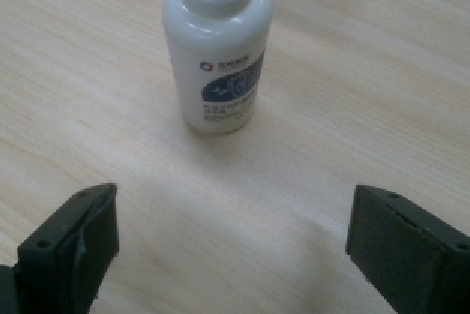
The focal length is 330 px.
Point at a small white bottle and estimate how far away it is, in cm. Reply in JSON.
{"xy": [219, 63], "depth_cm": 9.1}
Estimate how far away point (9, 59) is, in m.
0.15
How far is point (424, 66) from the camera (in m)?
0.14
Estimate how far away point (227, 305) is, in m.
0.11
